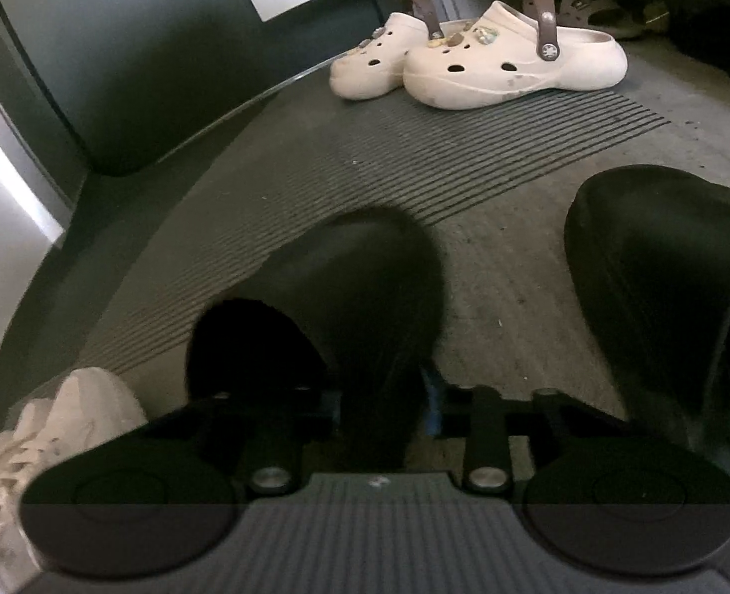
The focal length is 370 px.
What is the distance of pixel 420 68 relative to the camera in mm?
326

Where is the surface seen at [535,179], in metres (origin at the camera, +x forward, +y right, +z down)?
(0.235, 0.121, -0.084)

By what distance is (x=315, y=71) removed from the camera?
721 mm

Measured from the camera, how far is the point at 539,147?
255mm

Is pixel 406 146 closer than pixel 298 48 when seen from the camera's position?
Yes

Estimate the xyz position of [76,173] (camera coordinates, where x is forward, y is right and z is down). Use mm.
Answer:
(729, -776, -324)

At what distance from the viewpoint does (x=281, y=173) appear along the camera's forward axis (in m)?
0.407

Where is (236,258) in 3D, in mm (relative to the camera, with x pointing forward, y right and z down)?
(328, -119, -35)

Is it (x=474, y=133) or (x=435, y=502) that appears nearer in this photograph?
(x=435, y=502)

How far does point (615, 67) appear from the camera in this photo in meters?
0.240

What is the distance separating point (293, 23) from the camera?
2.253ft

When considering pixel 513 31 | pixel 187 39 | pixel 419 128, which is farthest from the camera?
pixel 187 39

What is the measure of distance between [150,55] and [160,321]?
0.771 meters

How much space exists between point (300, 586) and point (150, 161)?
3.466 feet

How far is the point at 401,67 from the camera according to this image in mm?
417

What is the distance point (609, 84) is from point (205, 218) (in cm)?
47.6

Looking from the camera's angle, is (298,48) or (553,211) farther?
(298,48)

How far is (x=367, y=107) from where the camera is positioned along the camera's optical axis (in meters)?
0.437

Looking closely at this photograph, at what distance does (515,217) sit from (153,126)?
36.82 inches

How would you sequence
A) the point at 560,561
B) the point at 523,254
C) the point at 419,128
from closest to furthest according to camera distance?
1. the point at 560,561
2. the point at 523,254
3. the point at 419,128

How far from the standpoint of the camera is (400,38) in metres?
0.401

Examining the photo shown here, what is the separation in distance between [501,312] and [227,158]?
0.522 m

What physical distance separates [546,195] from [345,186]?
0.178m
